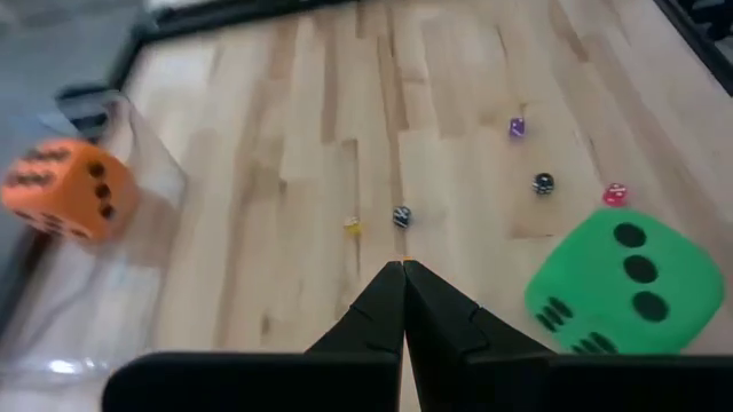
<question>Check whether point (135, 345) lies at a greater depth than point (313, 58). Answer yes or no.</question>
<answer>no</answer>
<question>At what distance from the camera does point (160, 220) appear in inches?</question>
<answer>~15.9in</answer>
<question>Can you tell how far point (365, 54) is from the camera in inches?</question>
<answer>~19.2in</answer>
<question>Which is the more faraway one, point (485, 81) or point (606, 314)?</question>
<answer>point (485, 81)</answer>
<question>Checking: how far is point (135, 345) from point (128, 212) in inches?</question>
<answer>~6.1in</answer>
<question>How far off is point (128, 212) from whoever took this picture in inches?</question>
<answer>~16.2in</answer>
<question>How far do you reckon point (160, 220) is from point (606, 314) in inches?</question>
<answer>~16.3in</answer>
